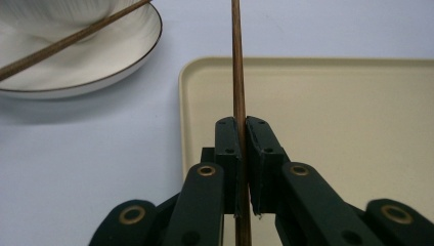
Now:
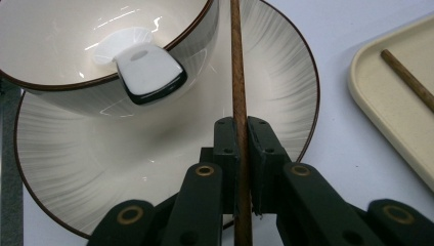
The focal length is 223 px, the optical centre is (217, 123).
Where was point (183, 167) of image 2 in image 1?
[49, 79]
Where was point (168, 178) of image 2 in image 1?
[34, 81]
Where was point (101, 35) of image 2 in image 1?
out of view
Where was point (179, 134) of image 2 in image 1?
[62, 64]
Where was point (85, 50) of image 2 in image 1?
out of view
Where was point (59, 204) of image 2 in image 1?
out of view
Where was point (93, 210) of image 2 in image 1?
out of view
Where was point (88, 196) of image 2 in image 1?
out of view
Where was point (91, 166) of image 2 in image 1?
out of view
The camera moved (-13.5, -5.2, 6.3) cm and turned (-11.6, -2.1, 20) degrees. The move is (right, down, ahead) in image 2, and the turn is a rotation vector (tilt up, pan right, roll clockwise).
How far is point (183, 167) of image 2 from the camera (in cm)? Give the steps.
In image 1: (49, 79)
Lens distortion: small
With the camera's turn undone = (49, 79) rotated by (11.6, 2.1, -20) degrees = (43, 93)
Shift in x = 43 - 183 = -140 px
Pixels from centre = 43 - 217 = -174 px
Depth = (focal length · move right - pixels from centre · move ahead) / shift = (223 · (-13.5) - (-174) · 6.3) / (-140) = (-3010.5 - (-1096.2)) / (-140) = -1914.3 / (-140) = 13.7 cm
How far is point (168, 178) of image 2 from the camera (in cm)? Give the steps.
In image 1: (34, 81)
Lens distortion: small
With the camera's turn undone = (34, 81) rotated by (11.6, 2.1, -20) degrees = (31, 101)
Shift in x = 31 - 168 = -137 px
Pixels from centre = 31 - 217 = -186 px
Depth = (focal length · move right - pixels from centre · move ahead) / shift = (223 · (-13.5) - (-186) · 6.3) / (-137) = (-3010.5 - (-1171.8)) / (-137) = -1838.7 / (-137) = 13.4 cm
